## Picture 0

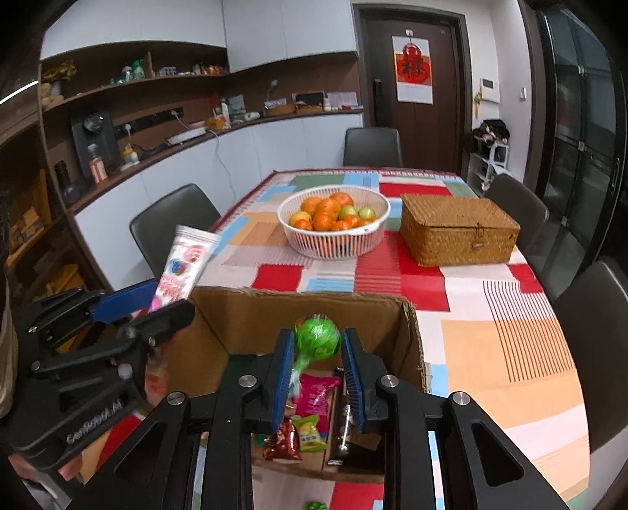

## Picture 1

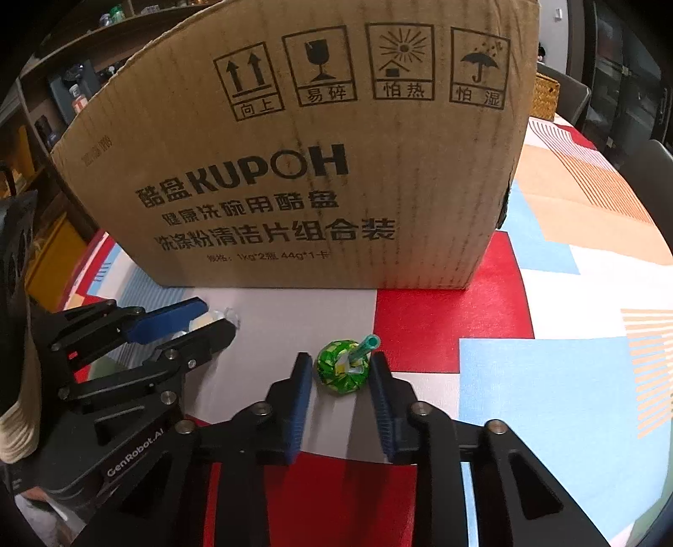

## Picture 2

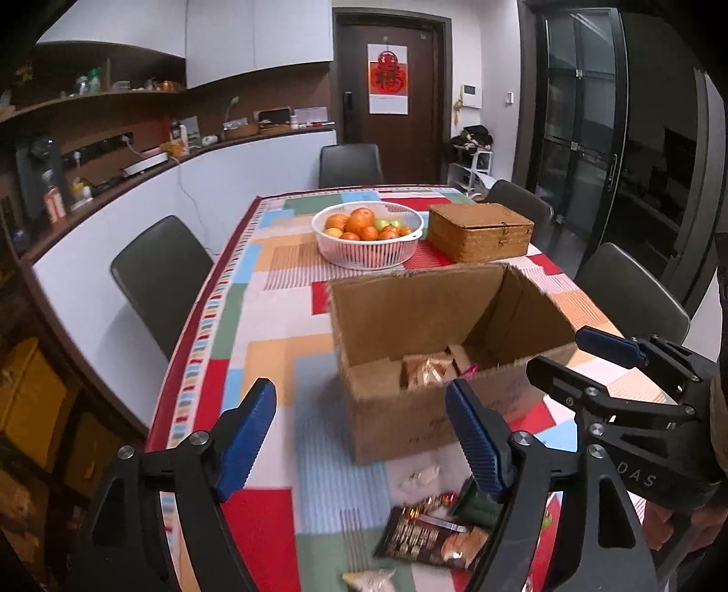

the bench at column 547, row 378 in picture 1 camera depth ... 10.4 centimetres
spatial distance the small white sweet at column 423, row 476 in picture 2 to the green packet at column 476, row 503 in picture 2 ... 6.8 centimetres
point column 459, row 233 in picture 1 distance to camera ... 10.0 centimetres
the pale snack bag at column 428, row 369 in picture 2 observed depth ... 33.0 centimetres
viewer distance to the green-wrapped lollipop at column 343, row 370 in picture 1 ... 10.9 centimetres
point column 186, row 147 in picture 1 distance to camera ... 7.3 centimetres
